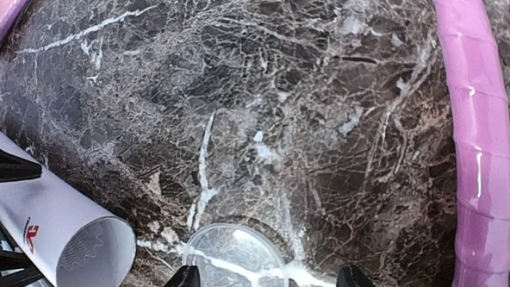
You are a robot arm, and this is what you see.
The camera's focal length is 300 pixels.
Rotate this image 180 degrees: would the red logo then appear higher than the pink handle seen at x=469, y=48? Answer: yes
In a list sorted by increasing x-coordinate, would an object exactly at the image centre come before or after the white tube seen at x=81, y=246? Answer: after
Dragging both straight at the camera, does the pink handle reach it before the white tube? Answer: yes
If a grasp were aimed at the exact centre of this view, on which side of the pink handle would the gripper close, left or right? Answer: left
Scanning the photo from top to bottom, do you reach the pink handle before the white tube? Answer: yes
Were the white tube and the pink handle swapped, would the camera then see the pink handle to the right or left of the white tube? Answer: left
